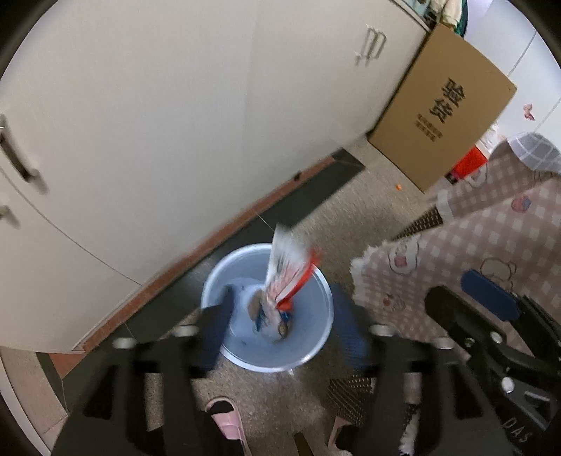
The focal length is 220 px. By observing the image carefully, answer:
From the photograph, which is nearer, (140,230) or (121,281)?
(140,230)

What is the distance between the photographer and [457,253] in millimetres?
194

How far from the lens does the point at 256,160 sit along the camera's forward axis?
50.3cm

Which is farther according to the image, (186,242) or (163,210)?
(186,242)

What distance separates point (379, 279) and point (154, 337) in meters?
0.622

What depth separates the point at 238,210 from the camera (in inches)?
25.61

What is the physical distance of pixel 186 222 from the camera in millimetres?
477

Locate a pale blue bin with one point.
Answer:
[217,287]

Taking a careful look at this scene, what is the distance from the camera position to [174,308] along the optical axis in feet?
1.851

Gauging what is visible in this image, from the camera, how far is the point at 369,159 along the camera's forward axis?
3.300 feet

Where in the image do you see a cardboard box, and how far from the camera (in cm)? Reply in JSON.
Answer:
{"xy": [438, 116], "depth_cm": 68.6}

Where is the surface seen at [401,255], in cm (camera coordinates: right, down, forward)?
(17.4, 3.1, 28.1)

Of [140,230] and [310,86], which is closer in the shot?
[140,230]

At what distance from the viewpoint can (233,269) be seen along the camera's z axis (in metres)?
0.433

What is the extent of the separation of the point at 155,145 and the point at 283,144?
0.358 m

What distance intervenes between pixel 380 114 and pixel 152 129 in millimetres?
1096

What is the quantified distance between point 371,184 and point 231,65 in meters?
0.845

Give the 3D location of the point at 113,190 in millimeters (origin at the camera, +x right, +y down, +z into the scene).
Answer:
(-252, -65, 244)

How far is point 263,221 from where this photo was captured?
743mm
